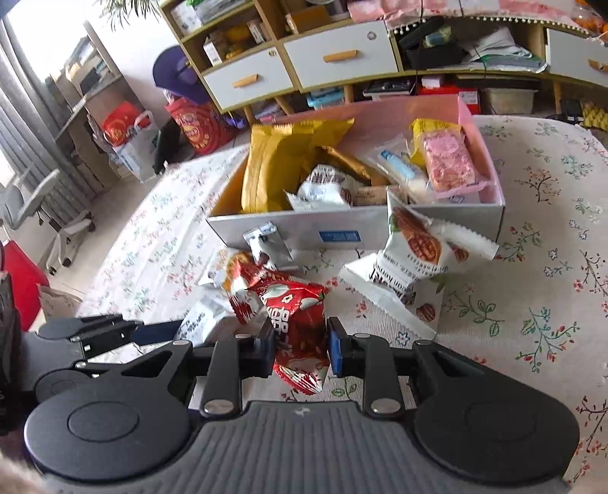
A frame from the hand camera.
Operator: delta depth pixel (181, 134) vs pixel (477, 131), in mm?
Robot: ~1265 mm
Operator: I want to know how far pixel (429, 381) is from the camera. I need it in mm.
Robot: ~66 mm
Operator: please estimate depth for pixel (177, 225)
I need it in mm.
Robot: ~374 mm
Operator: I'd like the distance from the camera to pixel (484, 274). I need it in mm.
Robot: ~172 mm
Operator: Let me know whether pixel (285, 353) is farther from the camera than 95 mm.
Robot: Yes
